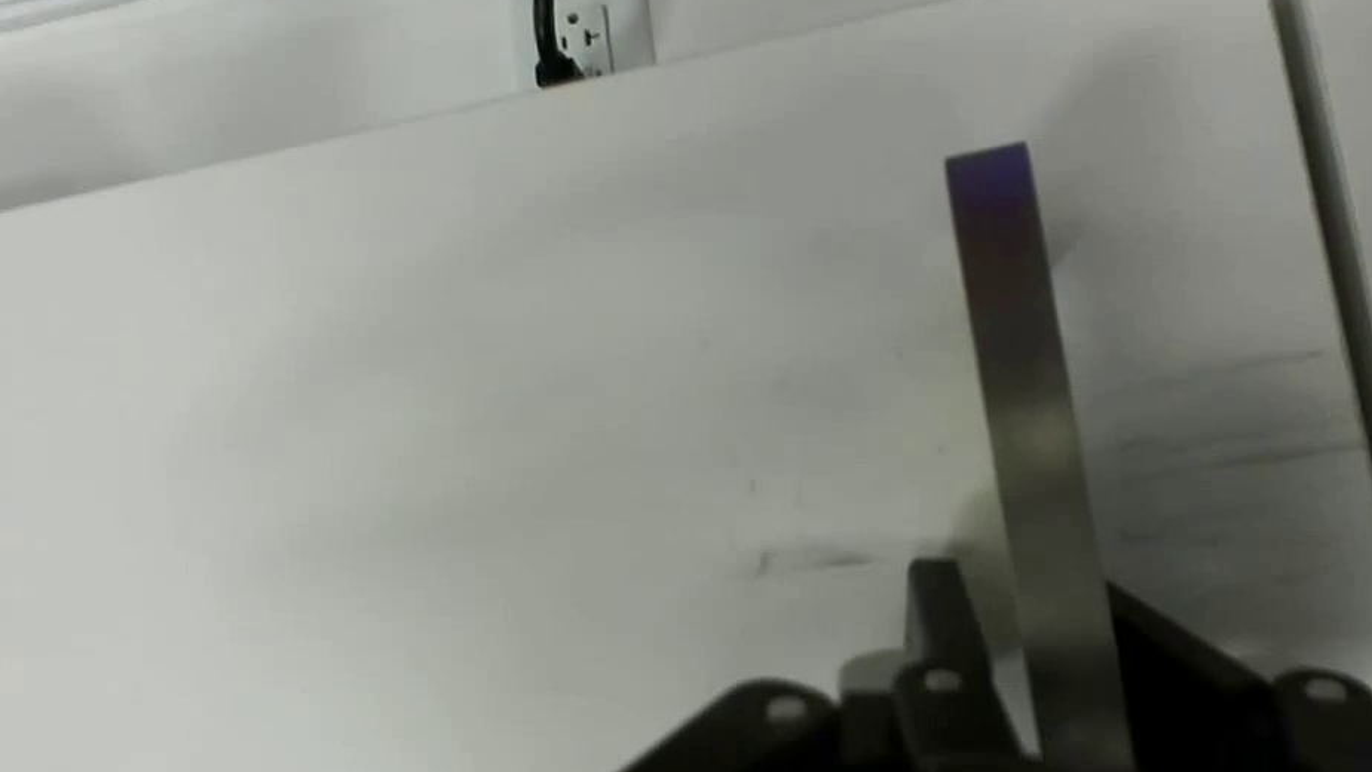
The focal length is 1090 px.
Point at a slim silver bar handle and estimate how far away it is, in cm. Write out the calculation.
Position in the image: (1023, 339)
Edge pixels: (1004, 522), (1090, 508)
Apparent size = √((1090 - 1004)² + (522 - 508)²) = 87 px
Actual size ≈ 1.2 cm
Distance = focal length × actual size / apparent size = 1090 × 1.2 / 87 = 15.0 cm
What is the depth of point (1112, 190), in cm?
19.0
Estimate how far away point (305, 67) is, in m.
0.597
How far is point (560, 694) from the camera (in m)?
0.194
